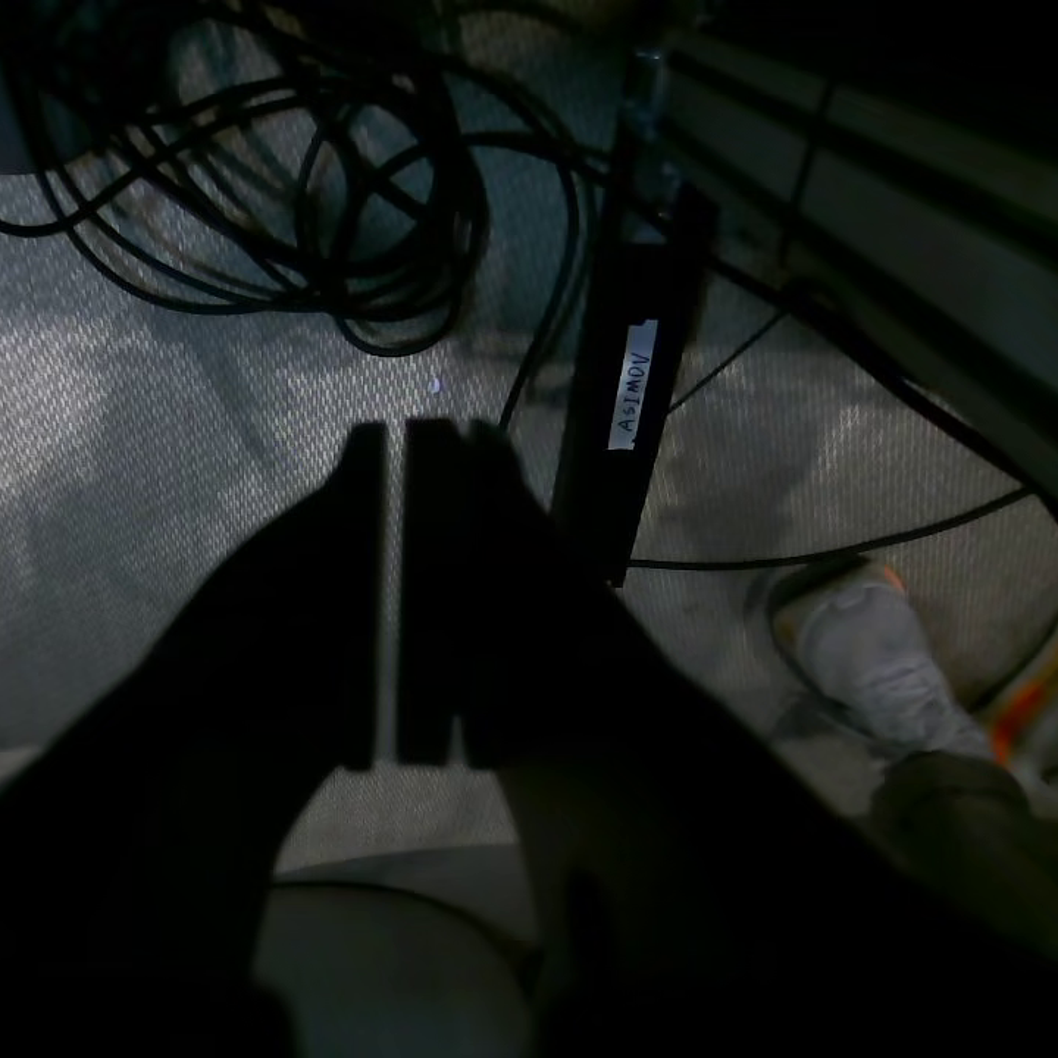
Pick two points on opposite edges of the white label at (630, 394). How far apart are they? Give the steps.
Actual size ≈ 10.1 cm
Endpoints: (621, 448), (643, 322)
Size in pixels = sqrt((643 - 621)^2 + (448 - 322)^2) = 128 px
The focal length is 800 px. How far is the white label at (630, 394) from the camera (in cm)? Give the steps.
Depth = focal length * actual size / size in pixels = 800 * 10.1 / 128 = 63.1 cm
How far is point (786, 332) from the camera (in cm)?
67.1
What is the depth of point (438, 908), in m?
1.242
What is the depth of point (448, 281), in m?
0.631
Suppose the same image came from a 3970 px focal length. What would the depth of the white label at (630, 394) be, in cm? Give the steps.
Depth = focal length * actual size / size in pixels = 3970 * 10.1 / 128 = 313.3 cm
